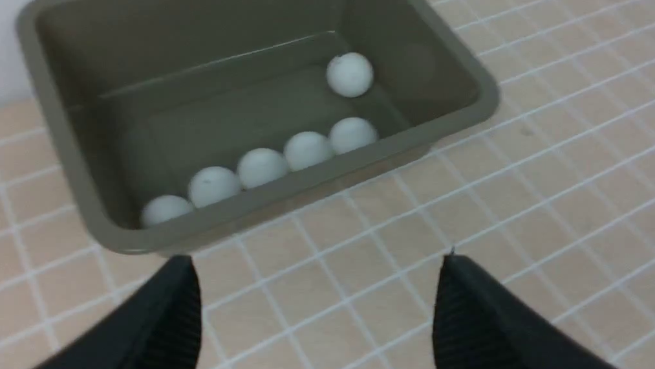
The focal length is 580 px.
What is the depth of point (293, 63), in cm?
56.0
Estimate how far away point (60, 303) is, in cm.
41.6
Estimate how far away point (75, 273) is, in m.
0.429
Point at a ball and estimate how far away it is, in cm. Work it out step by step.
Location: (348, 68)
Endpoints: (327, 81), (372, 70)
Apparent size = sqrt((372 - 327)**2 + (81 - 70)**2) = 46 px
Real size ~ 4.2 cm
Depth = focal length * real size / apparent size = 580 * 4.2 / 46 = 53.0 cm
